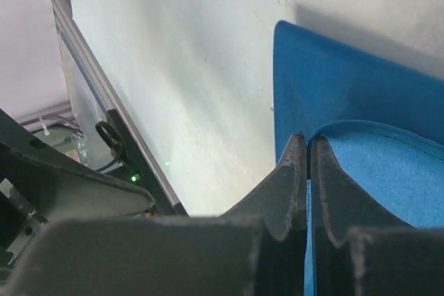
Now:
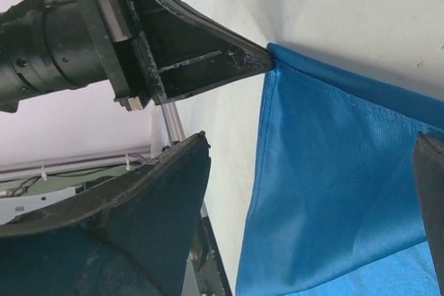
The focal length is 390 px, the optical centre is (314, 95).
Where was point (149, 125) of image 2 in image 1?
[62, 82]
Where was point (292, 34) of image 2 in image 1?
[345, 8]
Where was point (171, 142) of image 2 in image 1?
[103, 108]
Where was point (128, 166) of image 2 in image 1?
[46, 131]
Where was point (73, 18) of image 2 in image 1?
moved
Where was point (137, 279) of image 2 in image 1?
on the gripper
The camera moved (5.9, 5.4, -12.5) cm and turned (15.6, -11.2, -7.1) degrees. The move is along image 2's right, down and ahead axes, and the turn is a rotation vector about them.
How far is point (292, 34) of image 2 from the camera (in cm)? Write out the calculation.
Match in image 1: (345, 8)
Lens distortion: small
Corrected for the turn = (345, 8) rotated by (-15.6, 11.2, 7.1) degrees = (427, 124)
Parallax in x = 427 - 292 = 135 px
Pixels from centre = 427 - 314 = 113 px
Depth = (focal length * move right - pixels from centre * move ahead) / parallax = (390 * 5.9 - 113 * (-12.5)) / 135 = (2301 - (-1412.5)) / 135 = 3713.5 / 135 = 27.5 cm
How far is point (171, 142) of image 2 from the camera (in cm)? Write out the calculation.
Match in image 1: (103, 108)
Lens distortion: small
Corrected for the turn = (103, 108) rotated by (-15.6, 11.2, 7.1) degrees = (181, 191)
Parallax in y = 191 - 142 = 49 px
Pixels from centre = 191 - 95 = 96 px
Depth = (focal length * move down - pixels from centre * move ahead) / parallax = (390 * 5.4 - 96 * (-12.5)) / 49 = (2106 - (-1200)) / 49 = 3306 / 49 = 67.5 cm
